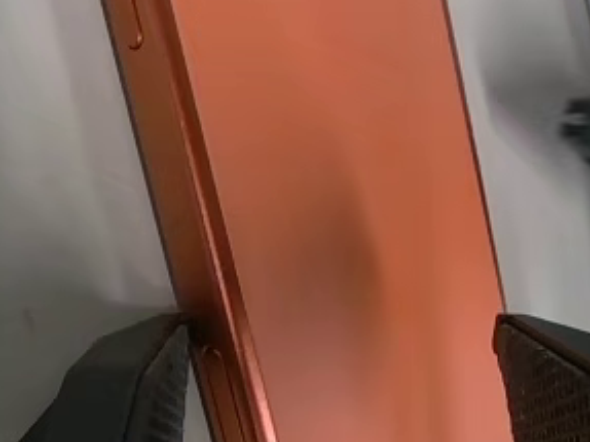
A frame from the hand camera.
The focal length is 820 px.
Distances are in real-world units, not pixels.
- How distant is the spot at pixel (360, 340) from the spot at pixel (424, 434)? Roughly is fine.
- 2 centimeters
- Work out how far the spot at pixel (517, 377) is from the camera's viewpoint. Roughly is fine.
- 10 centimeters
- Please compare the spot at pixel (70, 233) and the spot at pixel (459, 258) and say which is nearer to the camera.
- the spot at pixel (70, 233)
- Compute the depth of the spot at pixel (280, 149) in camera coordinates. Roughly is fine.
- 11 centimeters
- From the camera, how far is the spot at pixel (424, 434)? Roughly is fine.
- 12 centimeters
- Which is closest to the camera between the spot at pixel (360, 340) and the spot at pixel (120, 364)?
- the spot at pixel (120, 364)
